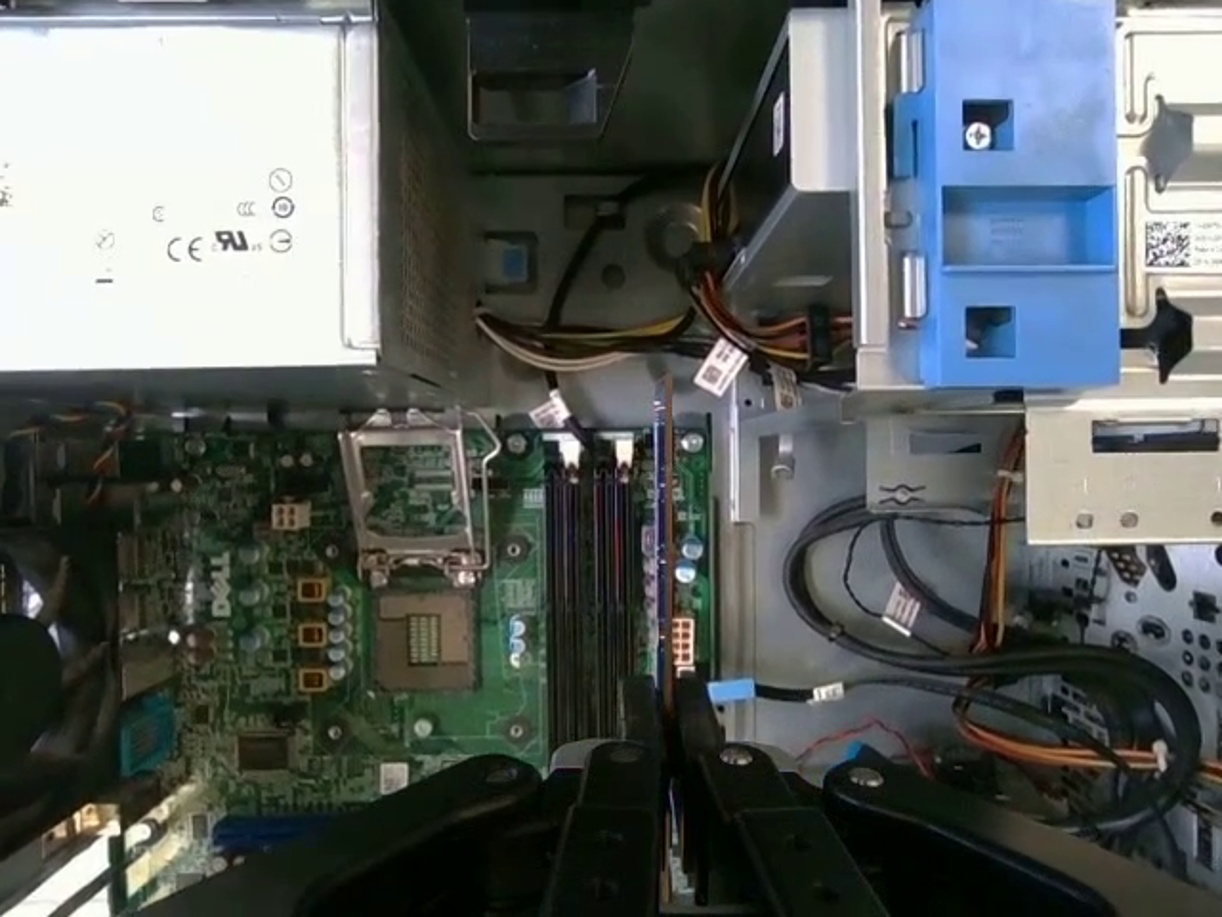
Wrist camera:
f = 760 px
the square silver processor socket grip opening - 0.041 m
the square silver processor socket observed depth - 0.309 m
